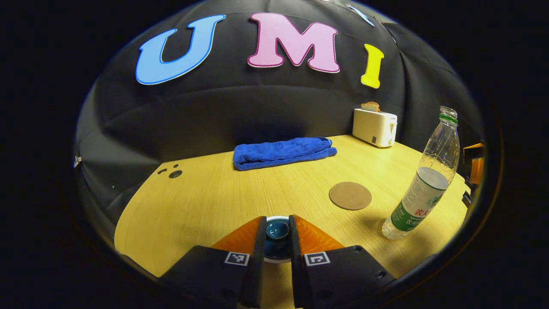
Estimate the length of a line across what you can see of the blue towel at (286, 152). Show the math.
Actual size ≈ 32.6 cm
Opposite edges: (233, 158), (331, 147)
Apparent size = √((331 − 233)² + (158 − 147)²) = 99 px
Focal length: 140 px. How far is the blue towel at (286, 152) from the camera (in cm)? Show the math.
Distance = focal length × actual size / apparent size = 140 × 32.6 / 99 = 46.1 cm
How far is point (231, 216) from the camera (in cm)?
22.4
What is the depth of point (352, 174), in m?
0.310
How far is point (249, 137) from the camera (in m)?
0.503
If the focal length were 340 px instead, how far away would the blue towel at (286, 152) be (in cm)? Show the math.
Distance = focal length × actual size / apparent size = 340 × 32.6 / 99 = 112.0 cm
